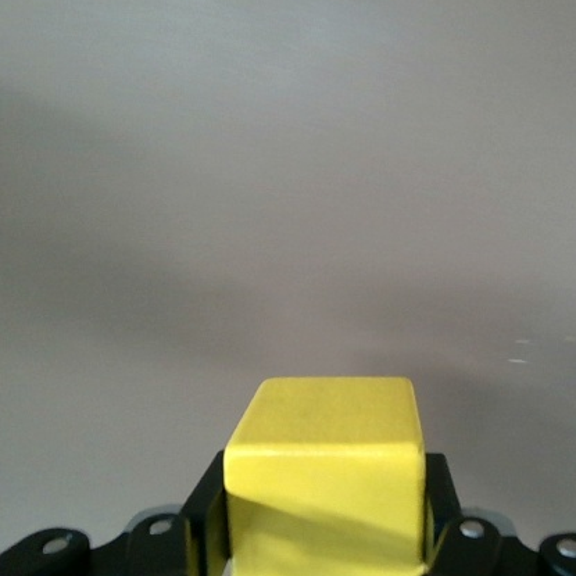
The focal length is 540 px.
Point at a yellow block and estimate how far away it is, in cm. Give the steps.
Location: (325, 454)
Edge pixels: (229, 497), (424, 497)
Apparent span = 424 - 229 = 195 px
Physical span: about 4.6 cm
Depth = focal length * physical span / apparent span = 540 * 4.6 / 195 = 12.7 cm
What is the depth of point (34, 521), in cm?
35.1
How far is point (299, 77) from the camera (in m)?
0.28
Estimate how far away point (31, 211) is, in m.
0.30
